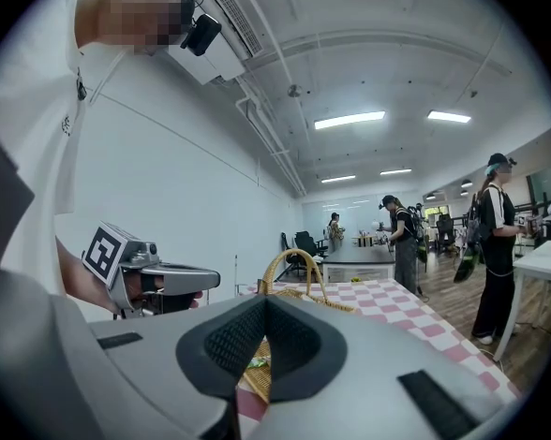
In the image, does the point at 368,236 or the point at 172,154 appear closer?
the point at 172,154

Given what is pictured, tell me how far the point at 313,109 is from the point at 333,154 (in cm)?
229.2

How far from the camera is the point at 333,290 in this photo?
76.8 centimetres

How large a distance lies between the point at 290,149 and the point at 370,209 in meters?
3.62

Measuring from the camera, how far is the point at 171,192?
3.344 ft

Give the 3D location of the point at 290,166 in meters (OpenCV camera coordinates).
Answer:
(0.368, -1.258, 3.164)

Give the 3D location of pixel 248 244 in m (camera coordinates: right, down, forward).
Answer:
(-0.409, 0.383, 2.119)

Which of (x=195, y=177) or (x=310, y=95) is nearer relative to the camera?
(x=195, y=177)

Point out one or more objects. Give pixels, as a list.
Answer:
- basket (261,382)

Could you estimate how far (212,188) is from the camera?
58.81 inches

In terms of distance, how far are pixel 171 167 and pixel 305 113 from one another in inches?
113.93

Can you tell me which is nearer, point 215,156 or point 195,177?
point 195,177

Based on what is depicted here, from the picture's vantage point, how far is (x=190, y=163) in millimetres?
1216

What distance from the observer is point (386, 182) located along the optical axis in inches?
177.64

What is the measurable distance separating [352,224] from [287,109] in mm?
4377

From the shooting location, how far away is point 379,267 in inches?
47.28

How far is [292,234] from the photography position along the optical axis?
4.65 metres

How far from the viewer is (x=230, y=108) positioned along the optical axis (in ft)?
6.23
